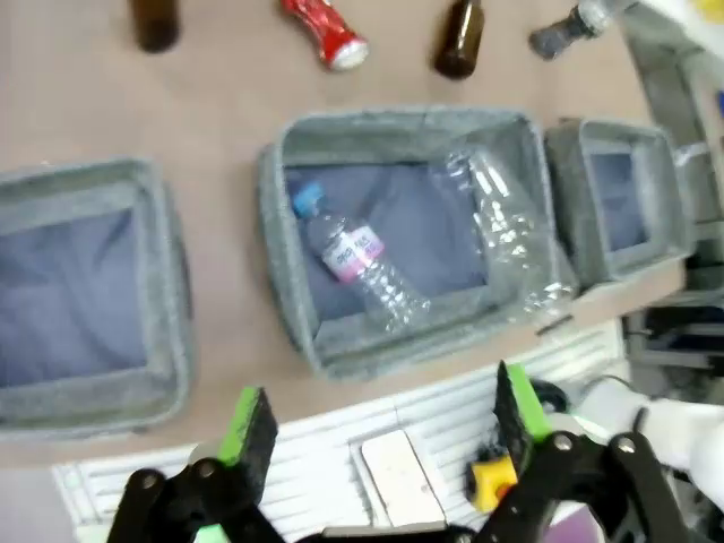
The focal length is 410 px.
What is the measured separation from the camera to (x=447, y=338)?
0.377 metres

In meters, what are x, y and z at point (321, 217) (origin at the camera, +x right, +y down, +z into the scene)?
(-0.041, -0.059, 0.400)

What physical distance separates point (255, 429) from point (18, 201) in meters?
0.379

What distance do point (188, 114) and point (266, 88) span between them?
9.0 centimetres

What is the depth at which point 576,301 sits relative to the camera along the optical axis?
532 millimetres

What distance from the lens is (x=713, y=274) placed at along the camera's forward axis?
5.174ft

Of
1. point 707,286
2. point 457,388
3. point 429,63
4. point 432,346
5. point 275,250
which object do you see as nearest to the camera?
point 275,250

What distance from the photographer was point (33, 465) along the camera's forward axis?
0.303 metres

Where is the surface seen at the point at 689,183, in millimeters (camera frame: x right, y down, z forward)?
(1748, -502, 1661)

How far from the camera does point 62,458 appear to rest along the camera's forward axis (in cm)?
31.9

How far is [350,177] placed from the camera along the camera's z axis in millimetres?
427

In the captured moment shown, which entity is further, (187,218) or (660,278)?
(660,278)

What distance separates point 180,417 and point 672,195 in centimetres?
80.0

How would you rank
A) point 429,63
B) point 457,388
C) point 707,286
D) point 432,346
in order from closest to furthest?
point 432,346, point 429,63, point 457,388, point 707,286

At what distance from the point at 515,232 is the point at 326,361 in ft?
0.844

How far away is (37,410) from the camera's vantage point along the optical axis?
30.3 cm

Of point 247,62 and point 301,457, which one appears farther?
point 301,457

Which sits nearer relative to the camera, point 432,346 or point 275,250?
point 275,250

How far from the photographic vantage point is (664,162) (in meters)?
0.562

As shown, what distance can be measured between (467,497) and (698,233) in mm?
1432

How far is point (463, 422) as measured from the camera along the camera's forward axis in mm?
621

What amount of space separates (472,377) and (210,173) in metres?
0.489

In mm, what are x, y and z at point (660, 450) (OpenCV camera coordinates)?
(482, 281, 499)
